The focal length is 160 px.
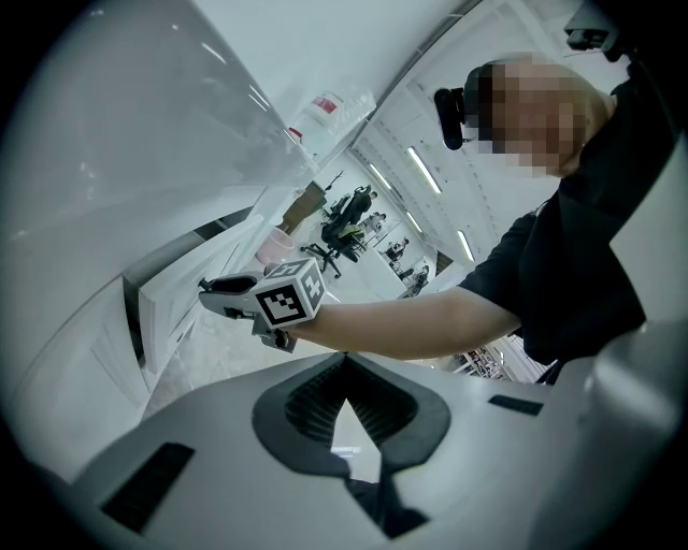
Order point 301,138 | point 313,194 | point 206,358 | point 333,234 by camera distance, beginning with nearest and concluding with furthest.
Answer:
point 206,358, point 301,138, point 313,194, point 333,234

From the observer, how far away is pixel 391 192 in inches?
211.56

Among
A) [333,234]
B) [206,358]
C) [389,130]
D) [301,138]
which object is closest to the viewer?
[206,358]

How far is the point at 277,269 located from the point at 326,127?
0.816 m

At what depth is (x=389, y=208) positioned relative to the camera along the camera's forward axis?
5.531 m

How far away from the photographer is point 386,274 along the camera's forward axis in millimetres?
3739

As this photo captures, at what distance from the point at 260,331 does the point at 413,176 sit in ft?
16.204

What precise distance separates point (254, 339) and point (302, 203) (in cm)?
145.2

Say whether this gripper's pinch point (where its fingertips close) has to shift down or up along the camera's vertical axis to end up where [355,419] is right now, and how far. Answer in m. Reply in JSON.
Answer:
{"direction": "down", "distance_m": 0.883}

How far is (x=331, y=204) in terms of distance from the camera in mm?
5763

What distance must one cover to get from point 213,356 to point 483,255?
5.890 metres

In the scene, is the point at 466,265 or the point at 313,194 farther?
the point at 466,265

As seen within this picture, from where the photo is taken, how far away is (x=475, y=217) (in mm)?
3135

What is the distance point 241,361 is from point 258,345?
143 millimetres

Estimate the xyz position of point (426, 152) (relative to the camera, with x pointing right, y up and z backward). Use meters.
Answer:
(1.762, 2.652, -2.820)

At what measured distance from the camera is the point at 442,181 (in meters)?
3.234

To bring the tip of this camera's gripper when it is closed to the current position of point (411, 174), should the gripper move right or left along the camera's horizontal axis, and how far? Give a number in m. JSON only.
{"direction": "right", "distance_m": 1.777}

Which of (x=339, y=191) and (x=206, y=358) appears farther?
(x=339, y=191)

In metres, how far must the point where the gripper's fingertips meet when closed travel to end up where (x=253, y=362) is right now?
0.835

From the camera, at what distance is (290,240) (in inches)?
55.98

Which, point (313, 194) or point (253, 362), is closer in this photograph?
point (253, 362)

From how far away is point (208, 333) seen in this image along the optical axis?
0.604 meters

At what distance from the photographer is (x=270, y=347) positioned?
82.9 cm

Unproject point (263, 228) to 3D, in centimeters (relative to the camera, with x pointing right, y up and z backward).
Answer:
(-44.2, 25.1, -81.9)

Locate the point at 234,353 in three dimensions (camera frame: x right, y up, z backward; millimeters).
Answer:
(-524, -382, -645)

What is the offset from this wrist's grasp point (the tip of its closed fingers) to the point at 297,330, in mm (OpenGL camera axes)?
(-83, -36, -135)

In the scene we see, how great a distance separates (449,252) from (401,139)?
425.0 cm
